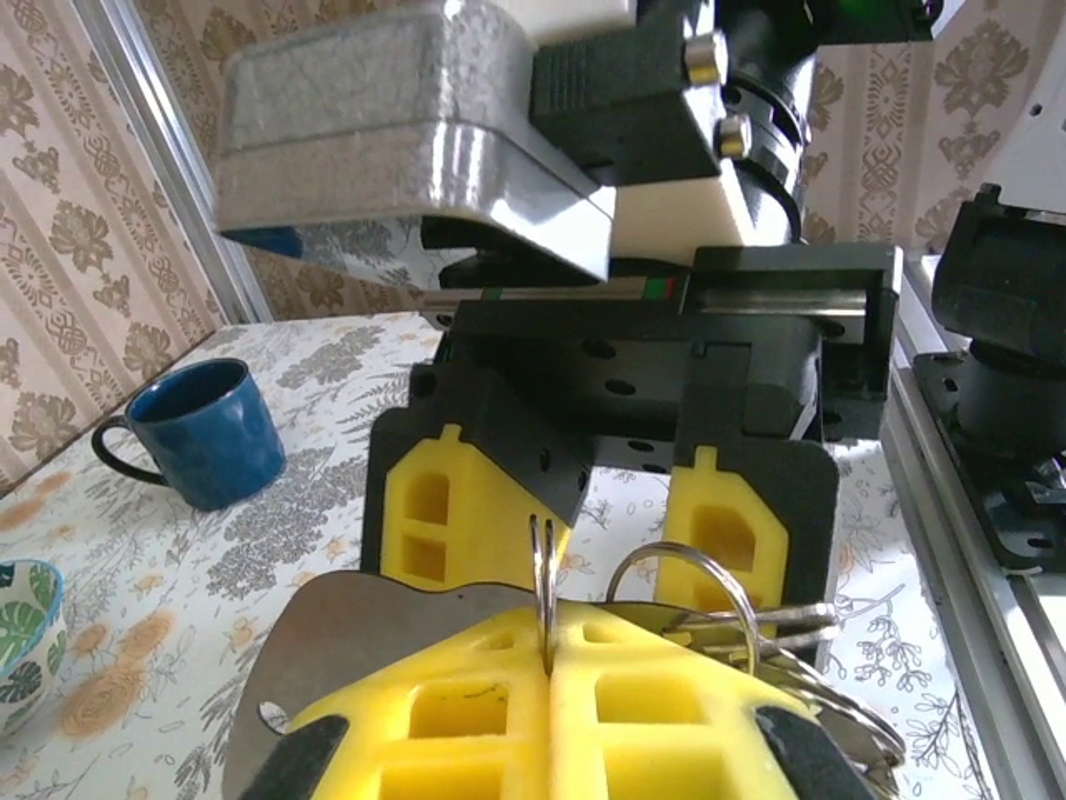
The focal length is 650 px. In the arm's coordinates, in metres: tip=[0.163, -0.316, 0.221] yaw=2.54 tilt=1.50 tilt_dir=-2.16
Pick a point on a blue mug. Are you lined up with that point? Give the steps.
Blue mug: pixel (202, 420)
Where the gripper would land if lowered straight down: (551, 638)
Offset right in the image ≈ -0.261 m
Offset up in the image ≈ 0.311 m
Image right, in the arm's axes = (cos(yaw), sin(yaw)) = (cos(2.54), sin(2.54)) = (-0.824, 0.566)
Image up, in the arm's axes = (-sin(yaw), cos(yaw)) = (-0.566, -0.824)
Move = offset right × image right + offset up × image up = -0.261 × (-0.824, 0.566) + 0.311 × (-0.566, -0.824) = (0.039, -0.404) m
New position = tip + move = (0.163, -0.316) + (0.039, -0.404) = (0.202, -0.720) m
Length of the move = √(0.039² + (-0.404)²) = 0.406 m
Lined up (within 0.02 m)? 0.406 ≥ 0.02, so no
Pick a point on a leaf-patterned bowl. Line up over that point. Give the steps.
Leaf-patterned bowl: pixel (30, 584)
Where the gripper would land if lowered straight down: (551, 638)
Offset right in the image ≈ -0.342 m
Offset up in the image ≈ 0.212 m
Image right, in the arm's axes = (cos(yaw), sin(yaw)) = (cos(2.54), sin(2.54)) = (-0.824, 0.566)
Image up, in the arm's axes = (-sin(yaw), cos(yaw)) = (-0.566, -0.824)
Move = offset right × image right + offset up × image up = -0.342 × (-0.824, 0.566) + 0.212 × (-0.566, -0.824) = (0.162, -0.368) m
New position = tip + move = (0.163, -0.316) + (0.162, -0.368) = (0.325, -0.684) m
Length of the move = √(0.162² + (-0.368)²) = 0.402 m
Lined up to begin with (within 0.02 m)? 0.402 ≥ 0.02, so no
